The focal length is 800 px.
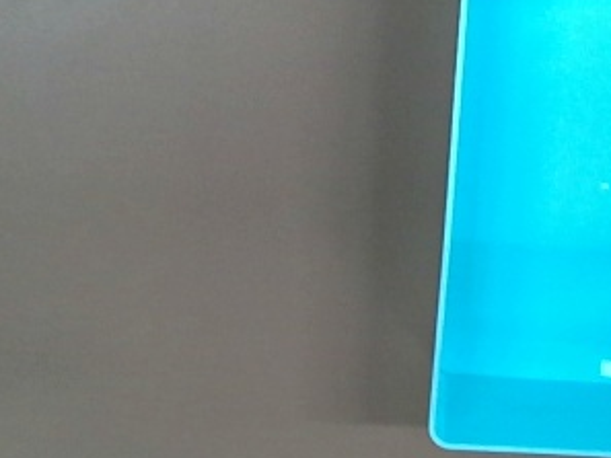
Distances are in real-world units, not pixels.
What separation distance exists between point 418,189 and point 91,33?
26.1cm

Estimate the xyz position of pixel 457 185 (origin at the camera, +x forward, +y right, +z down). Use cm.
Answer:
(57.5, 11.1, -3.2)

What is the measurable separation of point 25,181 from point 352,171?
9.65 inches

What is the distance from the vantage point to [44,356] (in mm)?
637

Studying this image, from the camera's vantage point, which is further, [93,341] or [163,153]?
[93,341]

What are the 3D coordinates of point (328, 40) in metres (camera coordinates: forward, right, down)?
(0.561, 0.016, -0.134)

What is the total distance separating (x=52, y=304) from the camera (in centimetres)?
62.6

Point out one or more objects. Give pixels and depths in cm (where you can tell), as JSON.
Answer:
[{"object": "worktop", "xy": [40, 64], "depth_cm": 58.5}, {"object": "bin", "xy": [468, 187]}]

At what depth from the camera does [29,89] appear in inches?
23.23

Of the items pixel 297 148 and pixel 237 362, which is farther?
pixel 237 362

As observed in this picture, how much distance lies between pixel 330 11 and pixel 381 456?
1.127 feet

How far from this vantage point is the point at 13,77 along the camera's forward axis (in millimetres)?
589

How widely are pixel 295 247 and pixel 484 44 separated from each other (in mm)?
201

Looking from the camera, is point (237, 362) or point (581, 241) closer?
point (581, 241)

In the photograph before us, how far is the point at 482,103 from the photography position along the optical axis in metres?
0.560

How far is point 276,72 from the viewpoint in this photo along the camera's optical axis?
570 millimetres

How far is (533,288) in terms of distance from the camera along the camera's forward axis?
58.7cm

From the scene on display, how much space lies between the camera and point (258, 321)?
0.613 meters
